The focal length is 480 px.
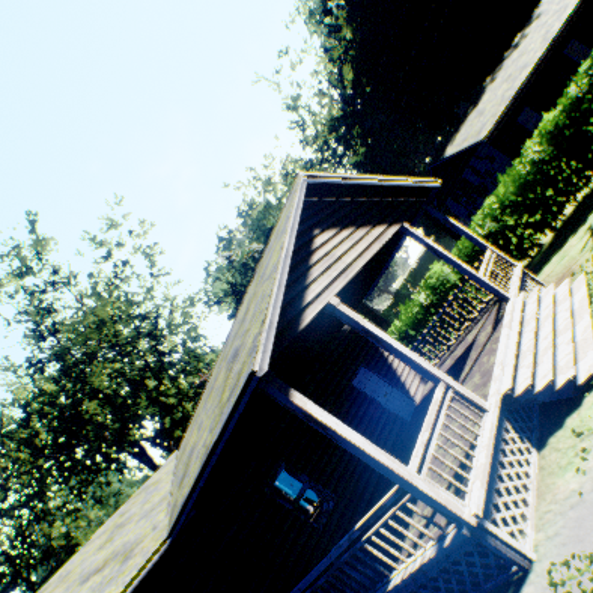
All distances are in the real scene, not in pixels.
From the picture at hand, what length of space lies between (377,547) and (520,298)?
6789 millimetres

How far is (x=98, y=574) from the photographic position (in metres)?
9.25

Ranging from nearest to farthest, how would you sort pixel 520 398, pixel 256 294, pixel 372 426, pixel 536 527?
pixel 536 527 < pixel 520 398 < pixel 256 294 < pixel 372 426

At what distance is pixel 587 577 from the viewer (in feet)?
15.5

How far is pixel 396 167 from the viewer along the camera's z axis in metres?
71.2

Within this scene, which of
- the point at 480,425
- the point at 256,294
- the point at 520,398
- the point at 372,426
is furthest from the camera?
the point at 372,426

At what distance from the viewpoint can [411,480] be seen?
19.9ft

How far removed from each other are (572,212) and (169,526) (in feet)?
53.6

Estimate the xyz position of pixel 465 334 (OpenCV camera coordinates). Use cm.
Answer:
(554, 127, 1502)

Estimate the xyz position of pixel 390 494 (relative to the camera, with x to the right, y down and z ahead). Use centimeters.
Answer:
(132, 277, 636)

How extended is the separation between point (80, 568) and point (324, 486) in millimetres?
5766

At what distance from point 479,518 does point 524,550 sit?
74cm

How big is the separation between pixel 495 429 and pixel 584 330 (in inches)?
112

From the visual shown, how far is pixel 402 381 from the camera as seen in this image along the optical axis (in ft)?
51.9

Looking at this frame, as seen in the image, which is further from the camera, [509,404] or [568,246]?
[568,246]

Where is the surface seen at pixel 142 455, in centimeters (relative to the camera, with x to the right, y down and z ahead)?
(-1154, 1228, 3752)

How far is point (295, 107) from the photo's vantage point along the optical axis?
41.5 m

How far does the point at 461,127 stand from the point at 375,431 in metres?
24.5

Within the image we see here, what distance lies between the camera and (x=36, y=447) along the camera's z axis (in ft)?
145

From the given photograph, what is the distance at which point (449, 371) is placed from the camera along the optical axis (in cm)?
1380

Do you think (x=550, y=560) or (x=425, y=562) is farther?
(x=425, y=562)

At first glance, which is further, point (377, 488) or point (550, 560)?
point (377, 488)

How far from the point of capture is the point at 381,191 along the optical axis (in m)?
13.1
